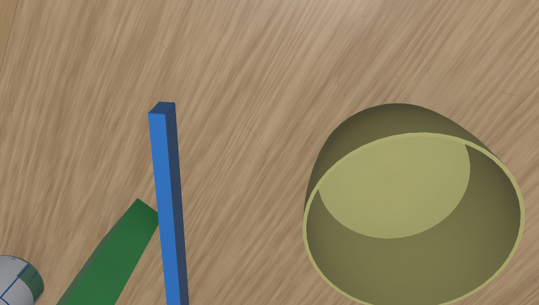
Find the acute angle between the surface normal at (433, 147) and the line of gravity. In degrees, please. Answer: 0 deg
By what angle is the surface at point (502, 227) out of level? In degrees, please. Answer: 87 deg
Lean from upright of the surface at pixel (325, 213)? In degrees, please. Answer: 13 deg
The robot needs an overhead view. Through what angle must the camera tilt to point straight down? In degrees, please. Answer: 26 deg
